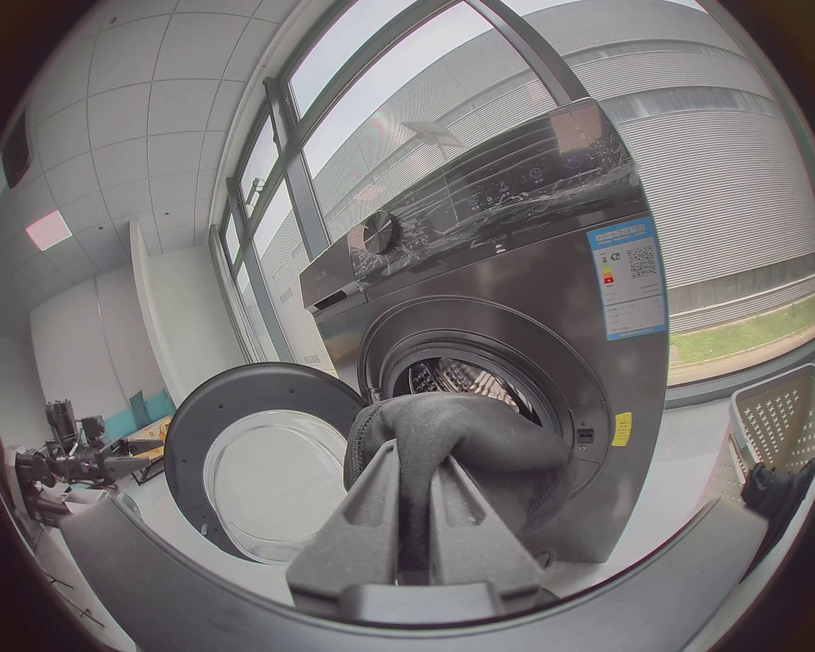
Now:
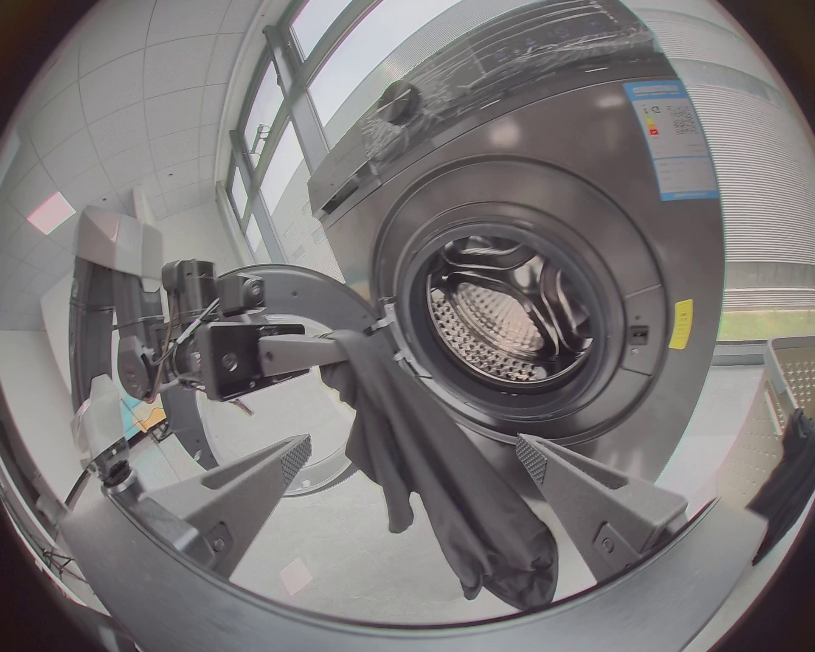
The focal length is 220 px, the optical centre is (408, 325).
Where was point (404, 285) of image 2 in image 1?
[388, 383]
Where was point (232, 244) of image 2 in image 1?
[222, 287]
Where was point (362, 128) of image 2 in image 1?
[350, 245]
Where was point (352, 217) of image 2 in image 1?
[342, 320]
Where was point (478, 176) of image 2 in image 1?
[449, 311]
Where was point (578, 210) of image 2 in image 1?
[532, 346]
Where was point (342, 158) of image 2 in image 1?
[332, 267]
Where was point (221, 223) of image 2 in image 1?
[212, 266]
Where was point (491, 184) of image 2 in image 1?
[460, 319]
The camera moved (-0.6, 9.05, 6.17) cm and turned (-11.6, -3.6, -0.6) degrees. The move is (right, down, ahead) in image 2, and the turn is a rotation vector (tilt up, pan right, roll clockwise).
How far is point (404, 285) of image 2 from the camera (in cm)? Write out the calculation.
In image 1: (388, 383)
Lens distortion: small
With the camera's turn undone = (388, 383) rotated by (11.6, 3.6, 0.6) degrees = (402, 337)
Parallax in y = 337 − 285 = 52 px
Pixels from centre = 337 − 325 = 12 px
Depth = (focal length × move down − pixels from centre × move ahead) / parallax = (220 × 9.05 − 12 × 6.17) / 52 = (1991 − 74.04) / 52 = 1916.96 / 52 = 36.9 cm
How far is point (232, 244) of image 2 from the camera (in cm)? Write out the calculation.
In image 1: (222, 287)
Lens distortion: too large to triangulate
Depth ≈ 286.3 cm
